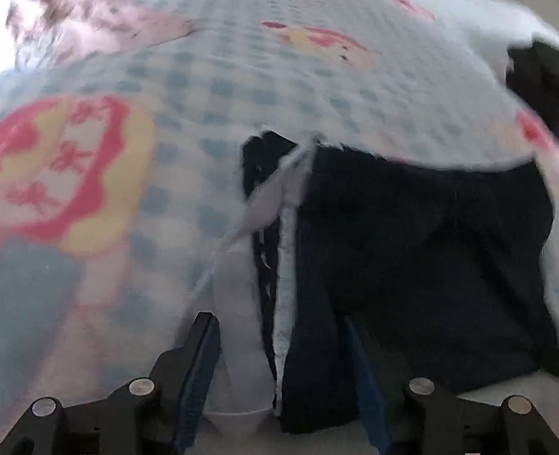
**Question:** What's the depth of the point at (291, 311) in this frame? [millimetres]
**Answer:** ~115 mm.

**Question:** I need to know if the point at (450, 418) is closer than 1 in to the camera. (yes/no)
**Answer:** No.

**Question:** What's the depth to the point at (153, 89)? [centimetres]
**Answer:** ~19.4 cm.

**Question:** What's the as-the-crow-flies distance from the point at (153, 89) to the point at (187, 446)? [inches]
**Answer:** ~7.8 in.

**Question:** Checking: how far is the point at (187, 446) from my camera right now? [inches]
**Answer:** ~2.5 in.

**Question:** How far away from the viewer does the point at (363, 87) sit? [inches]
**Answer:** ~11.1 in.

